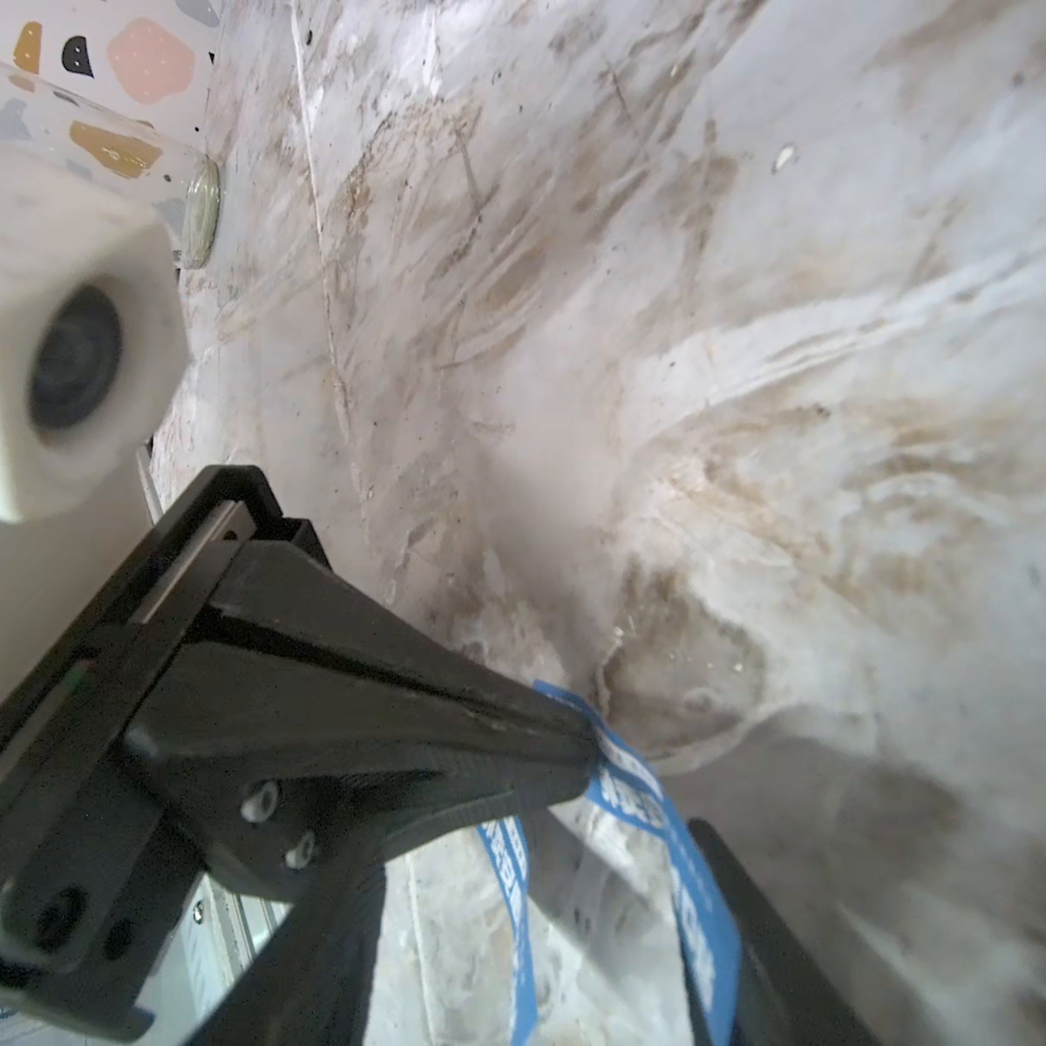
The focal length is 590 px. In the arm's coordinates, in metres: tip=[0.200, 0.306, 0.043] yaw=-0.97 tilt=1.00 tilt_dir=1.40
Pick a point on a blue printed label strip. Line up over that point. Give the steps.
Blue printed label strip: pixel (626, 790)
Going straight down, the gripper lands at: (641, 818)
Error right in the image ≈ -0.004 m
Error up in the image ≈ 0.004 m
Image right, in the arm's axes = (cos(yaw), sin(yaw)) = (cos(-0.97), sin(-0.97)) = (0.565, -0.825)
Image up, in the arm's axes = (-sin(yaw), cos(yaw)) = (0.825, 0.565)
Move = error right × image right + error up × image up = -0.004 × (0.565, -0.825) + 0.004 × (0.825, 0.565) = (0.001, 0.006) m
New position = tip + move = (0.200, 0.306) + (0.001, 0.006) = (0.201, 0.312) m
Length of the move = √(0.001² + 0.006²) = 0.006 m
Lined up before moving (within 0.02 m)? 0.006 < 0.02, so yes
